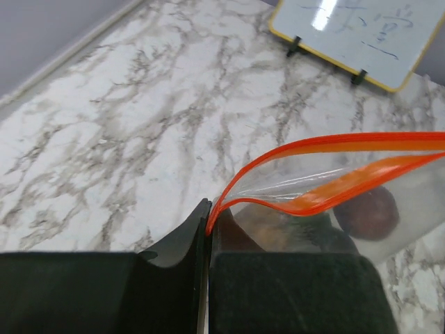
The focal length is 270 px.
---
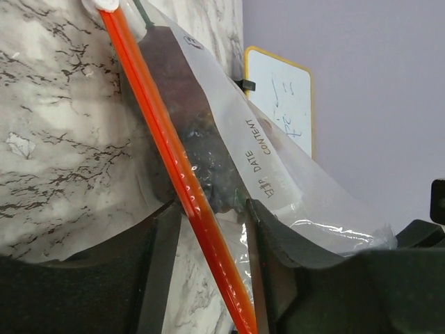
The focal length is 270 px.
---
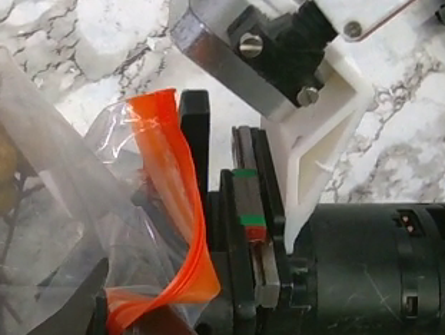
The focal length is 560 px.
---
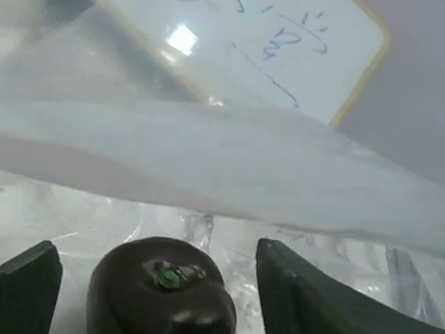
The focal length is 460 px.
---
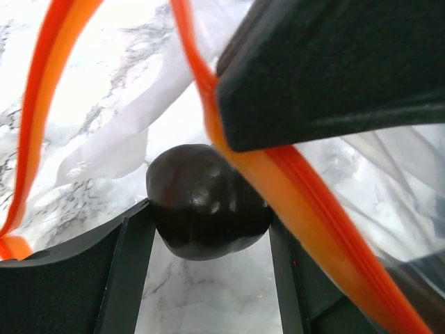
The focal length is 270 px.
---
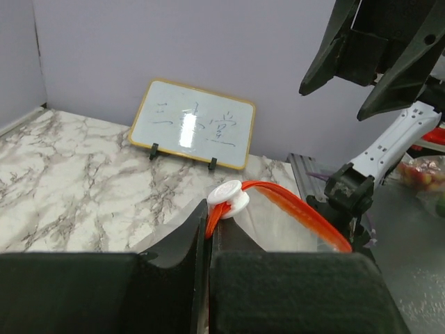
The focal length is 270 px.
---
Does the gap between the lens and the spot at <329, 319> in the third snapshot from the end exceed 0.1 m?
no

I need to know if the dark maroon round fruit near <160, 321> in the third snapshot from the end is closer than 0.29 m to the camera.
yes

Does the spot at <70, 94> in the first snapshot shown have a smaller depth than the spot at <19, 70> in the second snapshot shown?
no

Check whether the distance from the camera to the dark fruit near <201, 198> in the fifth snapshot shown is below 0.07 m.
no

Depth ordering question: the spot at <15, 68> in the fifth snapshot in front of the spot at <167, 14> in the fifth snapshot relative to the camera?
yes

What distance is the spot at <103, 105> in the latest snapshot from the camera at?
0.803 m

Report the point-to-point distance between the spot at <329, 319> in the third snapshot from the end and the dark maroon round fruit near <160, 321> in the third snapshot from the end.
0.071 m

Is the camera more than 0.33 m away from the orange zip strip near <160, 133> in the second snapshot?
no

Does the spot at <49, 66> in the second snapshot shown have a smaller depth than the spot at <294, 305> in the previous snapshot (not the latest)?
no

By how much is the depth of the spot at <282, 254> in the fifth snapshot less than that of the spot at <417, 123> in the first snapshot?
0.424 m

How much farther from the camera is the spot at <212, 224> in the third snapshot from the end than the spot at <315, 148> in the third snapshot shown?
0.146 m

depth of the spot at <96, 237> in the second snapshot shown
0.147 m

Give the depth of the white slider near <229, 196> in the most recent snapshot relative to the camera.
0.113 m

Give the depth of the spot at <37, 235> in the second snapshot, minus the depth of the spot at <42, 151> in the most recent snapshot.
-0.486 m

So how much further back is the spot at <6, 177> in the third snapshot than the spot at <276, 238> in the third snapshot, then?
0.075 m

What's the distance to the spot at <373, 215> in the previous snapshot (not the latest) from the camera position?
0.247 m

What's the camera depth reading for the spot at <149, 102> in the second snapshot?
0.137 m

